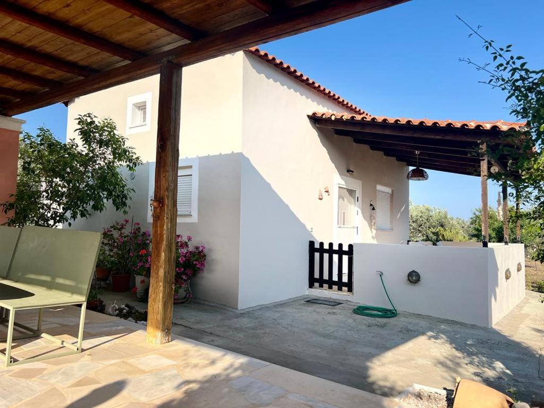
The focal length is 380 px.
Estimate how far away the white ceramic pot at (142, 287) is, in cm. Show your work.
Endpoints: (140, 275), (140, 297)
Real size ≈ 38.8 cm
Size in the image = 297 - 275 = 22 px
Distance from the camera = focal length · real size / size in the image = 380 · 38.8 / 22 = 670.2 cm
